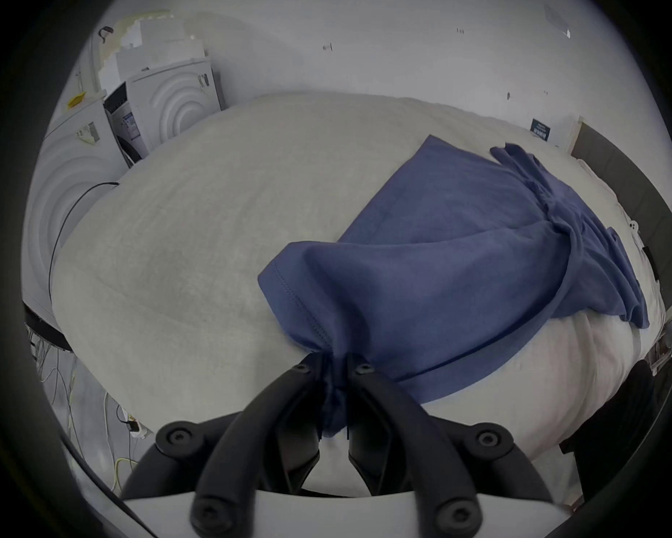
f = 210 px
### Camera distance of the point at column 212, row 340? I need it in m. A rough figure will do.
0.12 metres

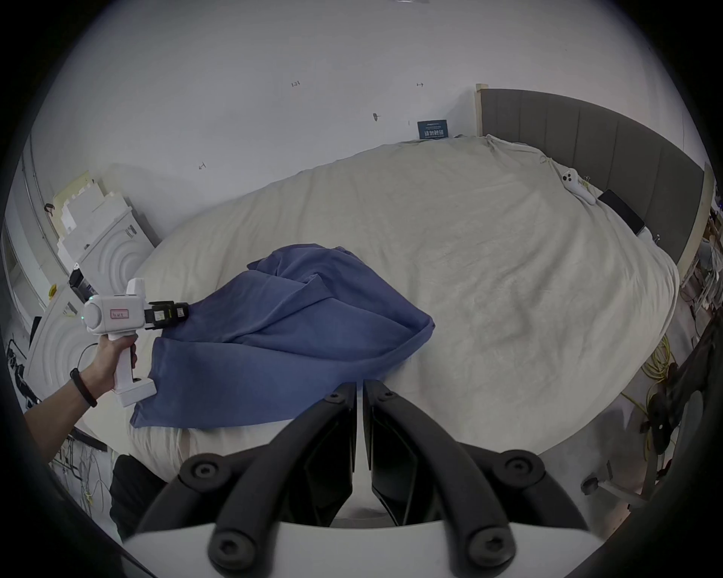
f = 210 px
### Camera distance of the point at column 427, row 364? I need it in m. A rough figure will do.
0.22 metres

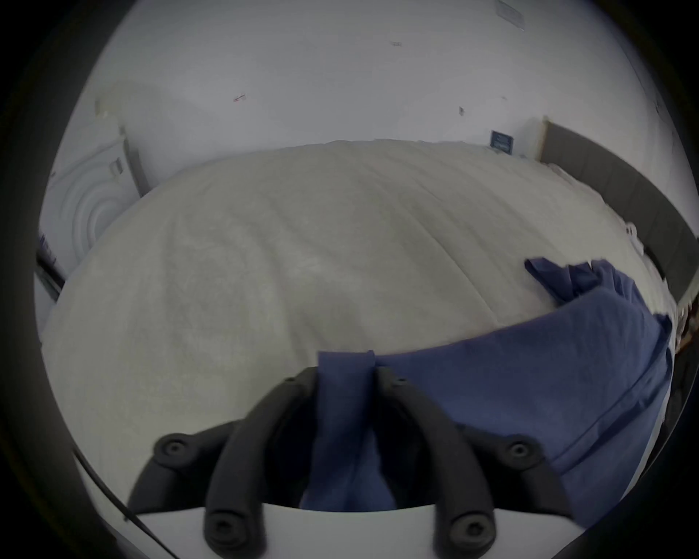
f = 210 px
### Camera distance of the point at column 305, row 156? I need it in m. A rough figure will do.
0.48 metres

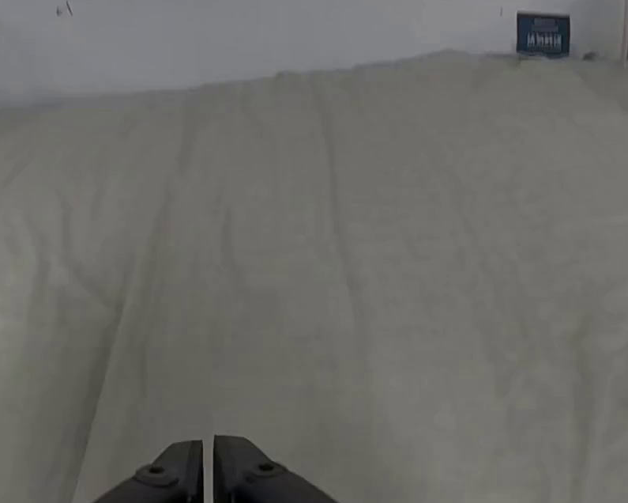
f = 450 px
### Camera distance of the point at column 397, row 486? I need it in m. A rough figure will do.
0.28 metres

